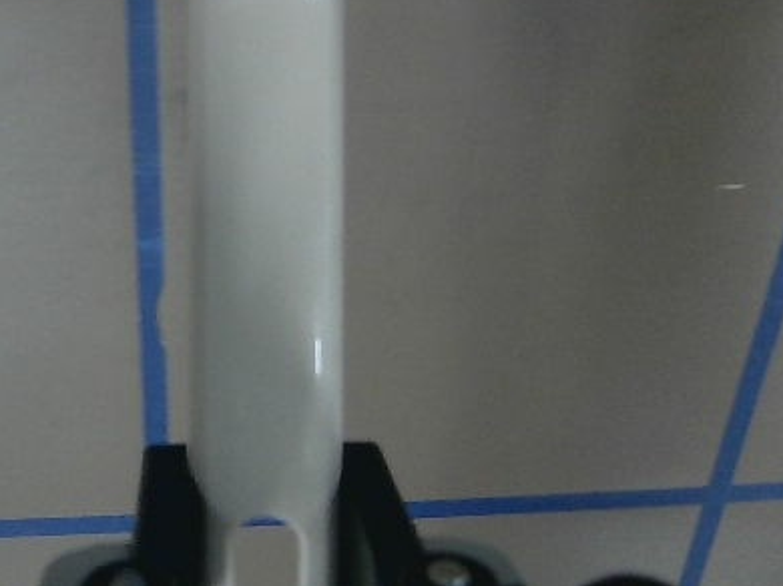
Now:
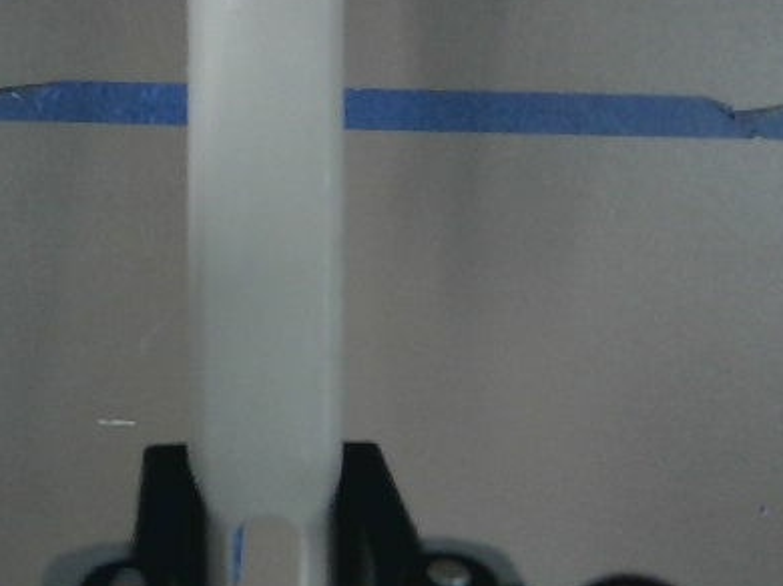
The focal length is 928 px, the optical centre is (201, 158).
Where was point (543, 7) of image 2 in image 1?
out of view
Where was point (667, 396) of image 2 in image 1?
out of view
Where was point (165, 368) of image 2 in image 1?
[755, 139]
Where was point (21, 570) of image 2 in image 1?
[605, 315]
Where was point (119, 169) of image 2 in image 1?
out of view
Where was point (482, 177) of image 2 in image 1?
out of view
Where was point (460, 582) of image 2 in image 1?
on the gripper
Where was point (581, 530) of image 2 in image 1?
out of view
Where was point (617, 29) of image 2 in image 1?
out of view
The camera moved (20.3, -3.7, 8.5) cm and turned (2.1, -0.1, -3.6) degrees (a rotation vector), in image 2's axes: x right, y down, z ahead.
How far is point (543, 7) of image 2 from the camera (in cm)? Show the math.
Match in image 1: out of view, so can't triangulate
Estimated depth ≈ 20.0 cm
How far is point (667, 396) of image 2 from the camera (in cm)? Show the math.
Match in image 1: out of view, so can't triangulate
Estimated depth ≈ 24.2 cm
